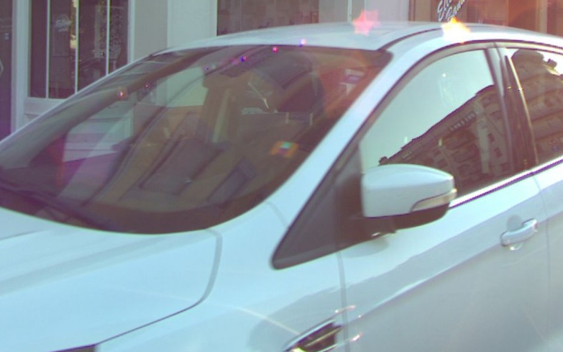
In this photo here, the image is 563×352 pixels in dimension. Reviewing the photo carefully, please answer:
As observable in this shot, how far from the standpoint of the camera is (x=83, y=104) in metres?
2.76

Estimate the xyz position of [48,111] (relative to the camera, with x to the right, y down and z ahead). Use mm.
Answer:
(-954, -246, 2816)

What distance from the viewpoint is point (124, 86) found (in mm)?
2921

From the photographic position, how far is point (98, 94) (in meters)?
2.74

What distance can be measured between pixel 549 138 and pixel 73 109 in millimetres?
2037

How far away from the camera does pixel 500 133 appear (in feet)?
11.7

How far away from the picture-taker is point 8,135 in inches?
107

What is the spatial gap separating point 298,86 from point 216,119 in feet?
4.92

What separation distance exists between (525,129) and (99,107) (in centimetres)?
193

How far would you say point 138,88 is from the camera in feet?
9.58

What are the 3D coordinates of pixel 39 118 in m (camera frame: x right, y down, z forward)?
(-0.98, -0.22, 2.80)

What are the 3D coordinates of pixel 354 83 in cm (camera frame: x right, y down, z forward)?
(20, -26, 209)

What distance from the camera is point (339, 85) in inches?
81.6

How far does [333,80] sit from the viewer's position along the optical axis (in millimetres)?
2173

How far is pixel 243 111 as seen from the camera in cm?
361
